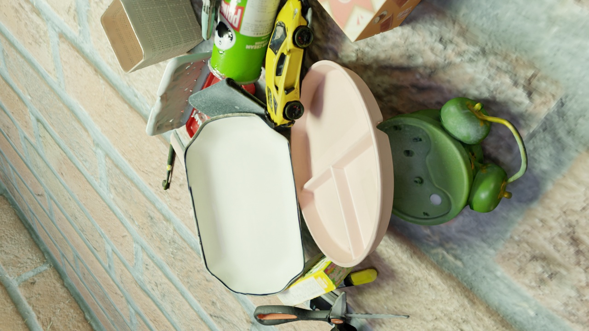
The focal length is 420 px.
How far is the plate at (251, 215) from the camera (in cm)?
60.1
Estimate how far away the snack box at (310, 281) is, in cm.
60.4
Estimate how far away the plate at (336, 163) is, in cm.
47.8
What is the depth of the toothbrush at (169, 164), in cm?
89.2
